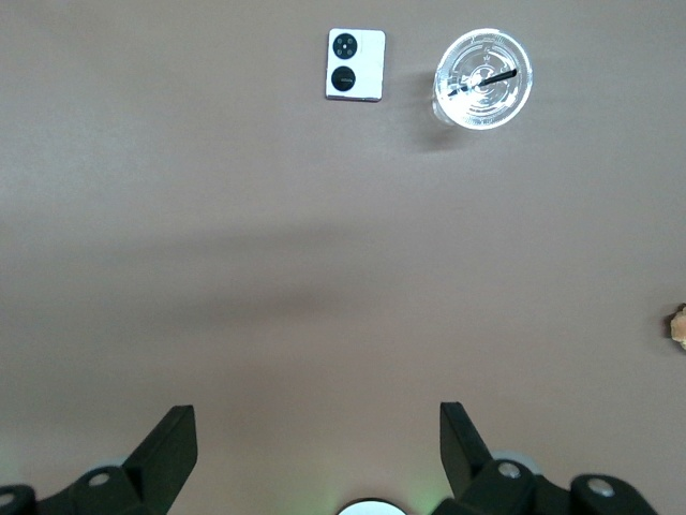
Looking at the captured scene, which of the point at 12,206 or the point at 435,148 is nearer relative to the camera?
the point at 435,148

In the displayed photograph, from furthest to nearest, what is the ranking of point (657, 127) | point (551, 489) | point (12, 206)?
point (12, 206) → point (657, 127) → point (551, 489)

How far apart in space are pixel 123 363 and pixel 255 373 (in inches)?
8.50

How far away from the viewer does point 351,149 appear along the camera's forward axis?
57.7 centimetres

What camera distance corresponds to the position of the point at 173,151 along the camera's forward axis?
1.932ft

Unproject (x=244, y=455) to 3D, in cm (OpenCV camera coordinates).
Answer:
(-16.9, 32.9, 69.1)

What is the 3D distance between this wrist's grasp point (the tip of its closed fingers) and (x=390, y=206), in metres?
0.454

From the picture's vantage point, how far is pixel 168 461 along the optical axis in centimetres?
12.6

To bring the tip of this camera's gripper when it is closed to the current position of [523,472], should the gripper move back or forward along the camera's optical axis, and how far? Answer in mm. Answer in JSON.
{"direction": "back", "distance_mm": 61}

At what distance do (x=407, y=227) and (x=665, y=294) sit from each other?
38.9 centimetres

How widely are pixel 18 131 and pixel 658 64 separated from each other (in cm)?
88.2

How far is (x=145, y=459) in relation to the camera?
0.374 feet

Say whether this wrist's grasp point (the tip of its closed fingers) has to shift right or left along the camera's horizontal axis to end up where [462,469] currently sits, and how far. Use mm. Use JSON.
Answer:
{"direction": "right", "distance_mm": 45}

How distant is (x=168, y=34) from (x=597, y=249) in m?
0.667

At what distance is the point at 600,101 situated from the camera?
0.548 meters

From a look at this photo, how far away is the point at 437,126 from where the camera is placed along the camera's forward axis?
0.565m

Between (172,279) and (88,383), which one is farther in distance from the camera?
(88,383)

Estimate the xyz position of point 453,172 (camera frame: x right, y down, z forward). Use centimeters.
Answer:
(15.1, -12.1, 57.7)

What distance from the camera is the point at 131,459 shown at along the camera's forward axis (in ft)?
0.373

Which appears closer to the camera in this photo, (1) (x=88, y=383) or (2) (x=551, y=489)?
(2) (x=551, y=489)

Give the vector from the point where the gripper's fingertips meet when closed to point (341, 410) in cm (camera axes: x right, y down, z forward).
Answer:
(0.4, 18.2, 50.0)

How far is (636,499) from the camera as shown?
92 mm

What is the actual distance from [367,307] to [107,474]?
52.8 centimetres

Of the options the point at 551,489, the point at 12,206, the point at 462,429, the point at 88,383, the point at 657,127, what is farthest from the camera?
the point at 88,383

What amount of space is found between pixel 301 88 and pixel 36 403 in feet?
2.203

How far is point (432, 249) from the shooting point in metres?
0.602

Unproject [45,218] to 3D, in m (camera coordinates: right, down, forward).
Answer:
(-0.451, -0.061, 0.617)
